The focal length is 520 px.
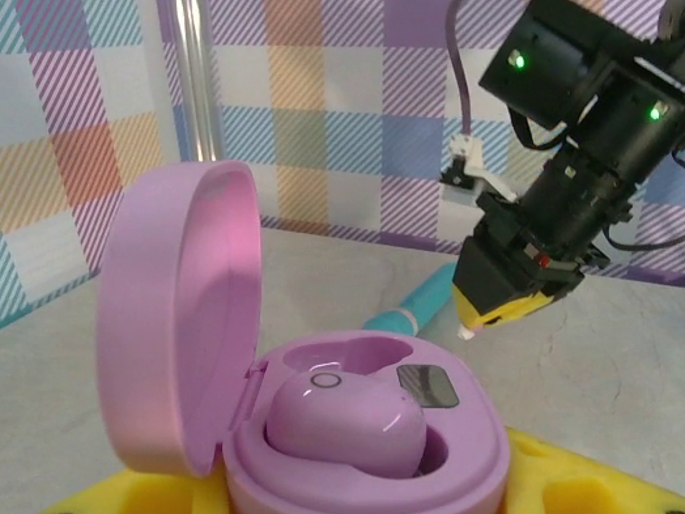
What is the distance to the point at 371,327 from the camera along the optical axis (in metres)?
0.444

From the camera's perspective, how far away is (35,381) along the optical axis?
459 millimetres

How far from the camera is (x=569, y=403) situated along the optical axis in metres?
0.411

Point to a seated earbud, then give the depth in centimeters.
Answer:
[345,428], 6.2 centimeters

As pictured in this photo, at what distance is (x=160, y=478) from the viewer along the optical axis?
0.223 ft

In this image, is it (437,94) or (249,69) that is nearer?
(437,94)

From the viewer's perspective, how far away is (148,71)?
0.731 metres

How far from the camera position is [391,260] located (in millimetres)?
667

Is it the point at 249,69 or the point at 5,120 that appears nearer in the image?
the point at 5,120

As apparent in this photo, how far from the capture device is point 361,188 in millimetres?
783

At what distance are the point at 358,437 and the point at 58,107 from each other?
2.190 ft

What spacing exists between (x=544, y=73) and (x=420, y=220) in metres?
0.465

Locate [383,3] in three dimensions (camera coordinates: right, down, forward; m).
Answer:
(0.054, -0.329, 0.667)

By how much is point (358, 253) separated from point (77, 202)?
0.359 meters

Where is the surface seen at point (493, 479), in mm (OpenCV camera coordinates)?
(18, 27, 60)

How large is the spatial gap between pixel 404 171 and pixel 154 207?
709 mm

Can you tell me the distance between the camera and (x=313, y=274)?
0.636 m

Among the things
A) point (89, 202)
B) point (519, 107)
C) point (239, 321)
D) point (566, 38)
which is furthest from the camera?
point (89, 202)
